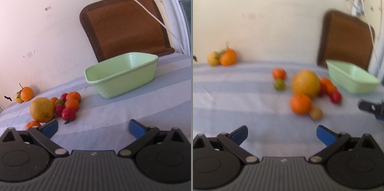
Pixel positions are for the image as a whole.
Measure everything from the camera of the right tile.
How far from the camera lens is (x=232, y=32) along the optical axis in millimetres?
401

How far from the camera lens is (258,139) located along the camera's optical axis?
0.163 m

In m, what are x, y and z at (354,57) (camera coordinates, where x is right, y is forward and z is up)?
(0.379, 0.520, 0.222)

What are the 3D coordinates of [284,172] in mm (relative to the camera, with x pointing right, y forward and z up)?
(-1, 46, -39)

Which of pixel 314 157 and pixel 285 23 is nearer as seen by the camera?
pixel 314 157

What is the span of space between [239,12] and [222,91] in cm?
37.9

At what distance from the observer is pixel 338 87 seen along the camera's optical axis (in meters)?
0.331

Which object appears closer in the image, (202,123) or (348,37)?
(202,123)

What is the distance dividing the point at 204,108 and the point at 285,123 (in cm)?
19.5

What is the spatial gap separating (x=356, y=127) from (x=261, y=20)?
52.1 cm

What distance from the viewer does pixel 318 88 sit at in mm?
236

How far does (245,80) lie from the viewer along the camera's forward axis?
1.052 ft

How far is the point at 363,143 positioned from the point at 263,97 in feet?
0.739

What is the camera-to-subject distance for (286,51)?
0.498 metres

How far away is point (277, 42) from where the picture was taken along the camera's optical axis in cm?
46.7

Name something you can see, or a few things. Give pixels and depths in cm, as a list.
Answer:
- small brown fruit (316, 113): 19.6 cm
- striped bench (225, 103): 22.6 cm
- tub (354, 82): 24.9 cm
- orange (300, 103): 19.8 cm
- green fruit (279, 84): 26.3 cm
- big yellow fruit (305, 84): 22.3 cm

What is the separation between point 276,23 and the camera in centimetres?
41.4

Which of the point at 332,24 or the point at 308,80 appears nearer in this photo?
the point at 308,80
